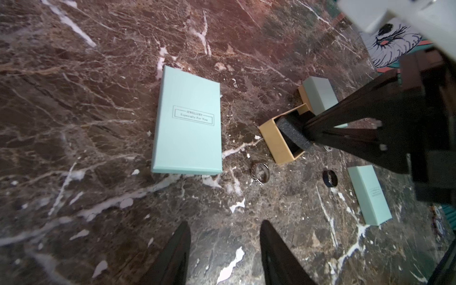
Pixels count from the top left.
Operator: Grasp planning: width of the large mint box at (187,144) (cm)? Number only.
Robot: 5.1
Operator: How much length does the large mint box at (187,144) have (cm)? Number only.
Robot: 8.0
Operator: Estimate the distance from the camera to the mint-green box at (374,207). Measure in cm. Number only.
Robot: 23.7
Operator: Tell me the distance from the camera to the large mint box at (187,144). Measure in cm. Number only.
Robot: 12.0
